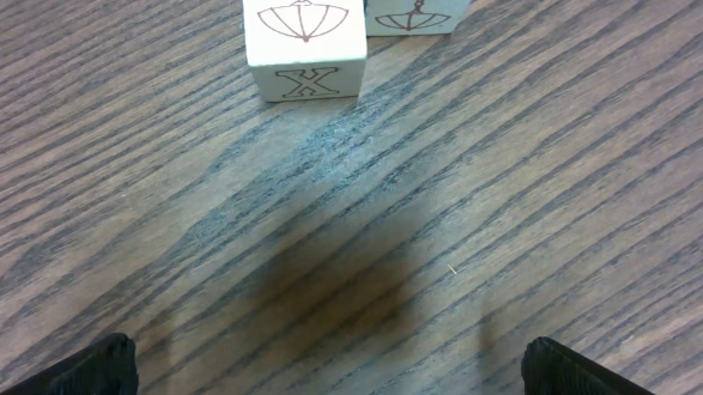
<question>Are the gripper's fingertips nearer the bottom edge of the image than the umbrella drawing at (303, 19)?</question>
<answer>Yes.</answer>
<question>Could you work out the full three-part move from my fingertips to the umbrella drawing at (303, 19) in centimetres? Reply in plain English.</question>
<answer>Your fingertips get to the umbrella drawing at (303, 19) if you move the hand 0.9 centimeters left, 7.5 centimeters up and 3.3 centimeters forward.</answer>
